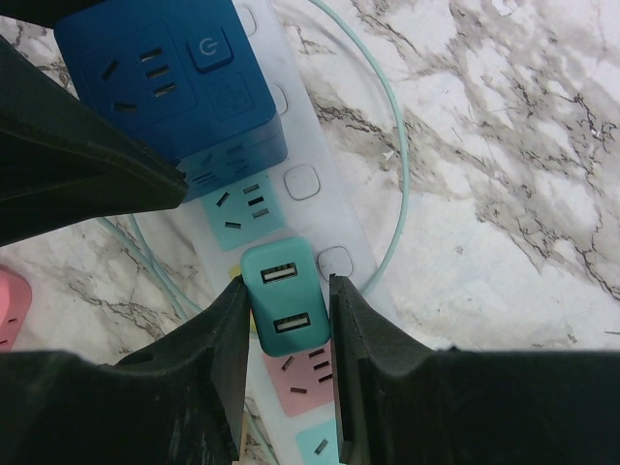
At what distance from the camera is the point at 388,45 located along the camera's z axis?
0.698 feet

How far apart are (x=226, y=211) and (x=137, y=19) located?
3.37 inches

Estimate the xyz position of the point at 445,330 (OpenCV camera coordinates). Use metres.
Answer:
(0.073, 0.053, 0.209)

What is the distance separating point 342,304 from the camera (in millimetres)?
112

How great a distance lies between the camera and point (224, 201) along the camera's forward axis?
18.2 centimetres

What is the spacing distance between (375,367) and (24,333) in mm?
229

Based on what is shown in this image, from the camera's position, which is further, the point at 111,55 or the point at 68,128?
the point at 111,55

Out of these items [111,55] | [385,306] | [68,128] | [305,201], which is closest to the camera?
[68,128]

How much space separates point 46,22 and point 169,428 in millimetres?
145

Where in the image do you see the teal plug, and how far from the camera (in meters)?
(281, 291), 0.132 meters

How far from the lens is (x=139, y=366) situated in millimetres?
66

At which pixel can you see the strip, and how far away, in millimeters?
[320, 223], 186 millimeters

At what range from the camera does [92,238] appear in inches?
8.30

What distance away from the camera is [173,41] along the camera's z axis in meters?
0.12

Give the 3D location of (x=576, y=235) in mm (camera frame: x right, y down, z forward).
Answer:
(148, 0, 210)

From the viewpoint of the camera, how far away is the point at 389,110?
212 mm

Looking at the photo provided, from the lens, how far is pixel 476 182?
0.692 feet

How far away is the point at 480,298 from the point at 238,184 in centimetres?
14.4

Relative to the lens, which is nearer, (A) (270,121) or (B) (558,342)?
(A) (270,121)
